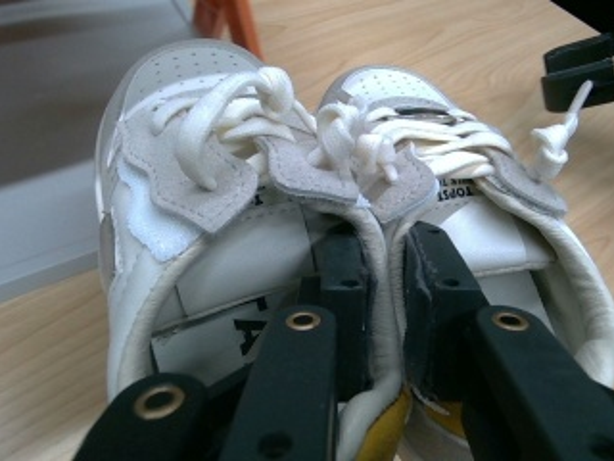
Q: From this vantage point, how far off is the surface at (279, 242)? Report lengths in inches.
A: The camera is 3.9 in from the surface at (279, 242).
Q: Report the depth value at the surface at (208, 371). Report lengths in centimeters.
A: I'd say 9.8 cm.
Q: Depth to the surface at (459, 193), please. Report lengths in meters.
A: About 0.115 m.
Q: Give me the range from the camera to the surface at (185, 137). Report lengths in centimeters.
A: Roughly 9.3 cm from the viewpoint.
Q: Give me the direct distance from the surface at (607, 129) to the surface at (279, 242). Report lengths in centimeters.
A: They're about 34.5 cm apart.
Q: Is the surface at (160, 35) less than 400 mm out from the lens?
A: yes
